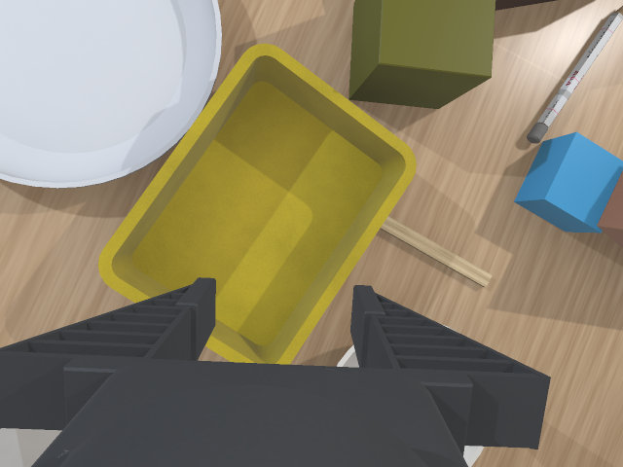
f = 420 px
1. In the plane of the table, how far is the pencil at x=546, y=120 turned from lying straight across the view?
54°
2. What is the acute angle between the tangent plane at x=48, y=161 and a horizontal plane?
21°
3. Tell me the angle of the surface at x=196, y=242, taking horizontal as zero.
0°
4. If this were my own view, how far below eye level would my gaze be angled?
81°
